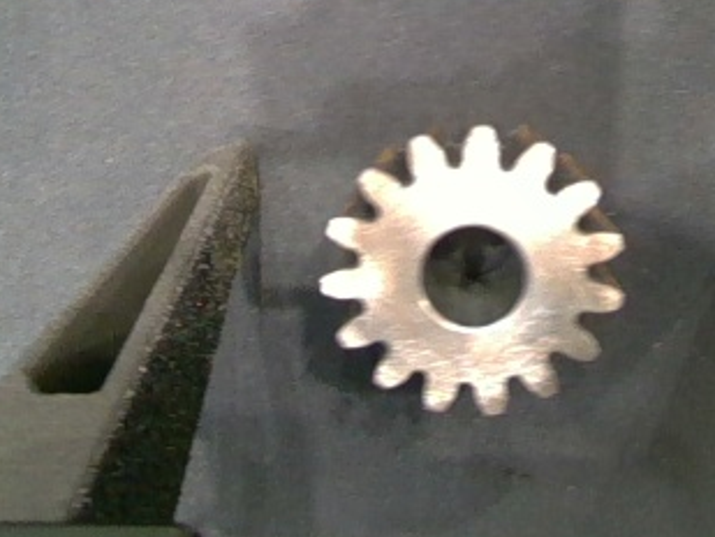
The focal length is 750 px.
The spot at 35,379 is 0.052 metres above the table.
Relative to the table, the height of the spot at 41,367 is 0.051 metres.
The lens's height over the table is 0.125 metres.
